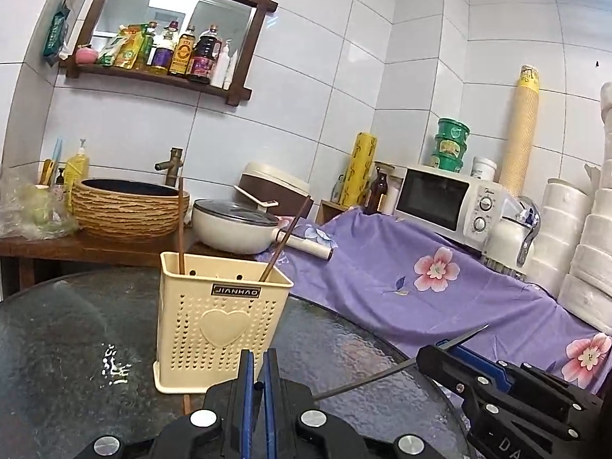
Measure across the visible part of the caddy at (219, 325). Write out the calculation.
Real size ≈ 13.7 cm
Endpoints: (157, 321), (275, 329)
Apparent size = sqrt((275 - 157)^2 + (329 - 321)^2) = 118 px
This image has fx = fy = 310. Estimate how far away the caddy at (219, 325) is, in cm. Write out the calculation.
Distance = focal length * real size / apparent size = 310 * 13.7 / 118 = 36.0 cm
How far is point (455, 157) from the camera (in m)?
1.029
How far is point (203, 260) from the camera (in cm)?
37.6
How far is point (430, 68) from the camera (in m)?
1.083
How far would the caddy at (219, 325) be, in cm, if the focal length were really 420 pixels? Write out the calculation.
Distance = focal length * real size / apparent size = 420 * 13.7 / 118 = 48.8 cm
